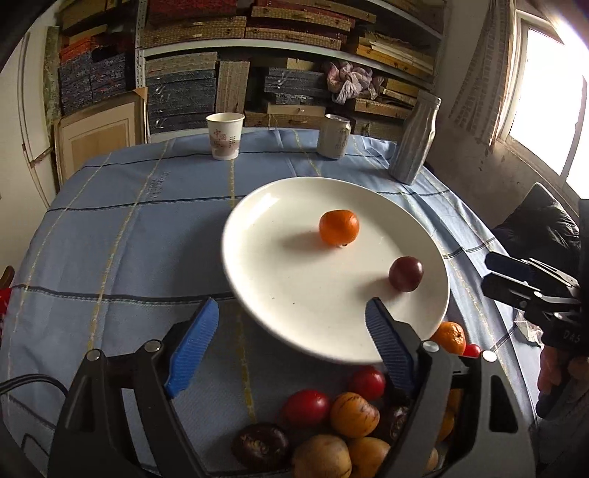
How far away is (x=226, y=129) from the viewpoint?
357mm

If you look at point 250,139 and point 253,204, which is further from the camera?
point 250,139

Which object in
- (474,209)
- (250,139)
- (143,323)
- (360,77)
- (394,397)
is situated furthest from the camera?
(474,209)

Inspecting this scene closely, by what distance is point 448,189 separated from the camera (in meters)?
0.434

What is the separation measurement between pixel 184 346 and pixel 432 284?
0.249 m

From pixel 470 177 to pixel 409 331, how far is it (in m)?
1.649

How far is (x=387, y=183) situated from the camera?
0.425 m

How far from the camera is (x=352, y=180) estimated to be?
0.405 metres

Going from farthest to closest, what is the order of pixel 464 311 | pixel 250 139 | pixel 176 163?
pixel 250 139, pixel 176 163, pixel 464 311

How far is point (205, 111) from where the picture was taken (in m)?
1.035

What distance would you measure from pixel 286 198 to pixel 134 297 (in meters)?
0.221

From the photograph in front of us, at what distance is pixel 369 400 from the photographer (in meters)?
0.136

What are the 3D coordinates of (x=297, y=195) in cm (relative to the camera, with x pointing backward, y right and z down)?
(-30.5, 0.9, -6.4)

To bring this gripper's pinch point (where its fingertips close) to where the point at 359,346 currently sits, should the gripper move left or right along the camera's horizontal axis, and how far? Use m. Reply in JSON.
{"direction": "right", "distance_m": 0.056}

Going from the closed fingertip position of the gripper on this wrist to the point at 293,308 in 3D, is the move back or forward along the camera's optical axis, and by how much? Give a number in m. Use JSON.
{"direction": "forward", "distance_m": 0.067}

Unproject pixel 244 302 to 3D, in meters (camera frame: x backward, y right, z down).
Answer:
(-0.165, -0.035, 0.046)

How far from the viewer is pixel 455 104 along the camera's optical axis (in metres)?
1.012

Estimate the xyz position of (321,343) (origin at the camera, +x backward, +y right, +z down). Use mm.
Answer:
(-163, 24, 79)

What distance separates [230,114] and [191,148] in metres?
0.115

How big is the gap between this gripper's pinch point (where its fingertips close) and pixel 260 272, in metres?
0.093

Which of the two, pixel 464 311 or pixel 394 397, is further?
pixel 464 311

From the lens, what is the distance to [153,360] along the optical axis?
6.1 centimetres

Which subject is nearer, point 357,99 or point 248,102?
point 357,99

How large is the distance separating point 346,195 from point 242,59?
1.241 meters

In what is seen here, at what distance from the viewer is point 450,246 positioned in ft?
1.002

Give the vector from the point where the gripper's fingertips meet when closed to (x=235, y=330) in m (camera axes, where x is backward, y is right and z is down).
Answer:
(-0.054, -0.049, 0.043)

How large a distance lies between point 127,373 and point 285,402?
116 millimetres
